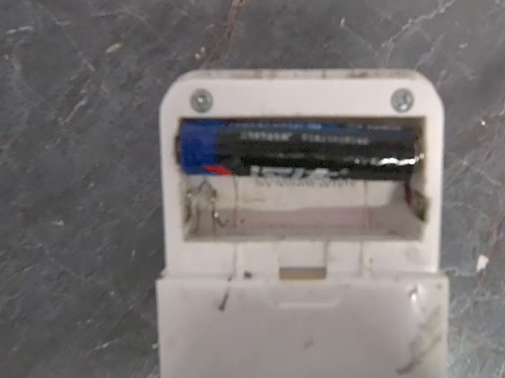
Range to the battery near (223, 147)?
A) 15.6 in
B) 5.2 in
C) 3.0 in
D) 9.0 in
C
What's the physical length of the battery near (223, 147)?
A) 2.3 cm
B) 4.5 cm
B
